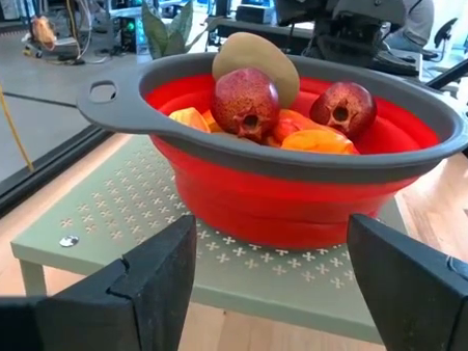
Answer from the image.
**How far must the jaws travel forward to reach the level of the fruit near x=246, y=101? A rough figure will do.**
Around 4 inches

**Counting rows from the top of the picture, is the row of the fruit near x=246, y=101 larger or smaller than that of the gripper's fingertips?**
Smaller

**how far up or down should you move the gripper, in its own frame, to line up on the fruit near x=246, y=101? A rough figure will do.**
Up by 1 inch

